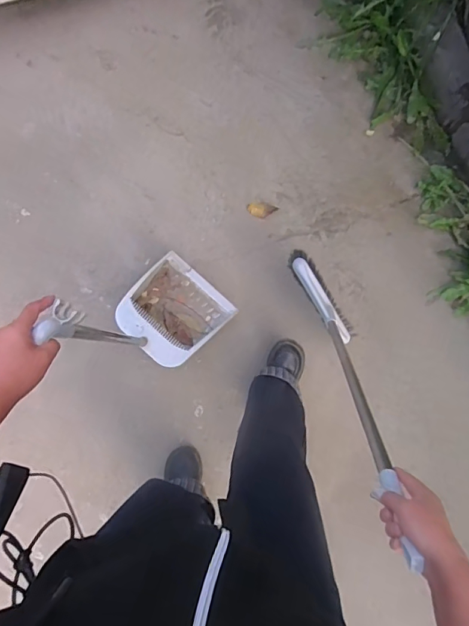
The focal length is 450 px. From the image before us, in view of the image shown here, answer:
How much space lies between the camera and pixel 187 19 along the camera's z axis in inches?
60.49

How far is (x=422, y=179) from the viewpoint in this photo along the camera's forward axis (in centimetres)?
152.5

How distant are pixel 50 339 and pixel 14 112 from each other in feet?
4.177

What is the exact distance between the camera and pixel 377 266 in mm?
1477

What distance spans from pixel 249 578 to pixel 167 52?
1.574 meters

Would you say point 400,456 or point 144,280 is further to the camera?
point 400,456

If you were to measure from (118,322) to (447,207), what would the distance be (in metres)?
1.153

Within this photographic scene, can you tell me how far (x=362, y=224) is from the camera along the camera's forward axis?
1495 mm

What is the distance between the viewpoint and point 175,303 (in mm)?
1360

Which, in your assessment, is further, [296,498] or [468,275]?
[468,275]

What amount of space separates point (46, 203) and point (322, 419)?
3.687 ft

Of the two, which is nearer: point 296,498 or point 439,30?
point 296,498

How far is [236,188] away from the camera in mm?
1453

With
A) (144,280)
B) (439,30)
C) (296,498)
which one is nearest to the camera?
(296,498)

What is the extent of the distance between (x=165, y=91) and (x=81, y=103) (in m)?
0.282

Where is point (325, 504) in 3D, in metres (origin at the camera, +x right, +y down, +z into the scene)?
(0.289, 0.610, 1.420)

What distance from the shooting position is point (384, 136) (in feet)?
5.089

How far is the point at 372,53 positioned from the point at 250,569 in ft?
5.340

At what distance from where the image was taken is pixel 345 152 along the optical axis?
5.054ft

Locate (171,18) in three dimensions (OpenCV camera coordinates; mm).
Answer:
(-215, -1012, 1532)

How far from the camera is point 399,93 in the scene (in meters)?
1.550

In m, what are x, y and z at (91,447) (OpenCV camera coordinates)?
(-0.437, 0.410, 1.358)

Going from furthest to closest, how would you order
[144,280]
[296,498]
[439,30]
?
[439,30], [144,280], [296,498]
